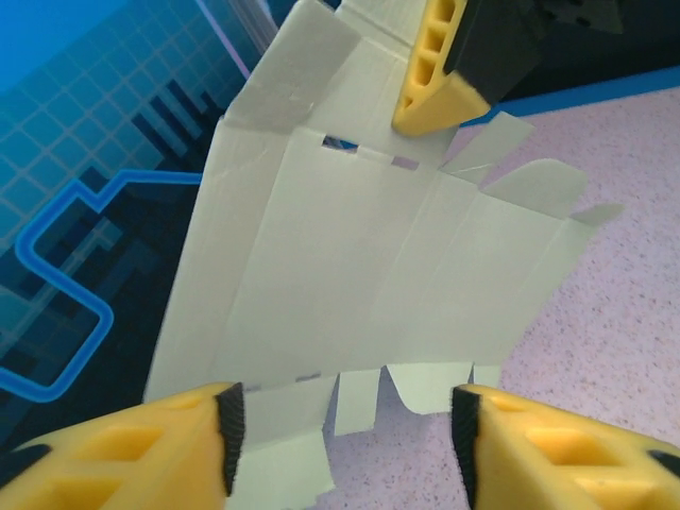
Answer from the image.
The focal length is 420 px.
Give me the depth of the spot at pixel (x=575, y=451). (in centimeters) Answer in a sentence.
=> The spot at pixel (x=575, y=451) sits about 6.9cm away.
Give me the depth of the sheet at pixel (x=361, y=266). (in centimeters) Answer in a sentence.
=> The sheet at pixel (x=361, y=266) sits about 22.5cm away.
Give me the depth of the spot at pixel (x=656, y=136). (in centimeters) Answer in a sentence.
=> The spot at pixel (x=656, y=136) sits about 51.5cm away.
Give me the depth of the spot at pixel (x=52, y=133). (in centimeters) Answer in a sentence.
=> The spot at pixel (x=52, y=133) sits about 49.3cm away.
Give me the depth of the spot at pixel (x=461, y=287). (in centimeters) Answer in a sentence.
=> The spot at pixel (x=461, y=287) sits about 28.2cm away.
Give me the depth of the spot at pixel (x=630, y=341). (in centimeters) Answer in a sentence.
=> The spot at pixel (x=630, y=341) sits about 37.9cm away.
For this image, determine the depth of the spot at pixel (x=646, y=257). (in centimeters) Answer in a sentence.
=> It's roughly 42.2cm from the lens.
